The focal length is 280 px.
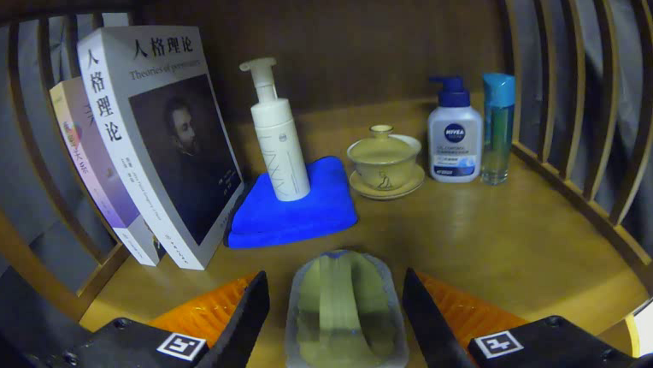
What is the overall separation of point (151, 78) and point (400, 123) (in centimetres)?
31.7

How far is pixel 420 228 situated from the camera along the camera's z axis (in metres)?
0.259

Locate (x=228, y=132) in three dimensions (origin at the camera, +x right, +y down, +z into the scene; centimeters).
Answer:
(-14.7, -8.6, 39.4)

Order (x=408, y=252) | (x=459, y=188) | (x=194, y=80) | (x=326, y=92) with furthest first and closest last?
(x=326, y=92), (x=459, y=188), (x=194, y=80), (x=408, y=252)

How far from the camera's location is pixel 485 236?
226 millimetres

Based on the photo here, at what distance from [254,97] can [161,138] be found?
0.595 feet

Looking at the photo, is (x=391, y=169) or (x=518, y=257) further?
(x=391, y=169)

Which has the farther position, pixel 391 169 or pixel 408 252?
pixel 391 169

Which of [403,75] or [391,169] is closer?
[391,169]

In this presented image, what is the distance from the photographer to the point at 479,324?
8.3 centimetres

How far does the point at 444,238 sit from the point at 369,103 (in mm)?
227

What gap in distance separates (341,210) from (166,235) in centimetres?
17.5

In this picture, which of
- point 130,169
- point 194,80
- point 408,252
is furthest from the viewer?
point 194,80

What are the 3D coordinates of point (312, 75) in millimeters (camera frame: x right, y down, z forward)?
(-20, -164, 347)

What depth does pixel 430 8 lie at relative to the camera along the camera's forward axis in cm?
27.7

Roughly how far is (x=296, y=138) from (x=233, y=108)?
142mm

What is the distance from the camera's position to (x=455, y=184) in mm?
314

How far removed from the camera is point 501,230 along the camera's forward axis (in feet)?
0.747

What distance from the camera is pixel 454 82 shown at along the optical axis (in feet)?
0.834

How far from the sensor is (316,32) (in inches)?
12.31

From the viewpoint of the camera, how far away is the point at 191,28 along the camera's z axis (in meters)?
0.253

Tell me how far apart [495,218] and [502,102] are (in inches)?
5.42

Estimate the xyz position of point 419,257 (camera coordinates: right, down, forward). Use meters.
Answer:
(0.079, 0.074, 0.227)
